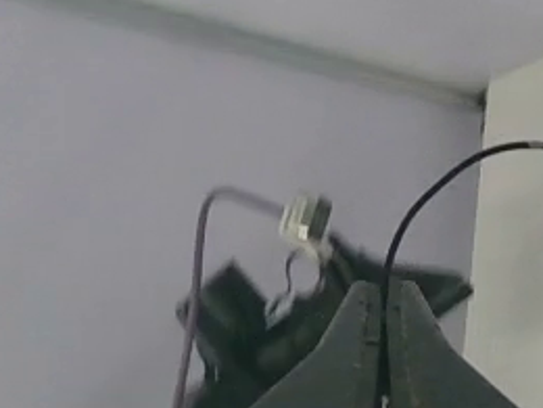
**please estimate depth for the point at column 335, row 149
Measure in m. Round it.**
about 1.08 m

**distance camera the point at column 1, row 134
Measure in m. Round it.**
about 0.96 m

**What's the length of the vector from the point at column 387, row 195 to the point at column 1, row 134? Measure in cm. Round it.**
about 48 cm

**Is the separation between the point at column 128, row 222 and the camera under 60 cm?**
no

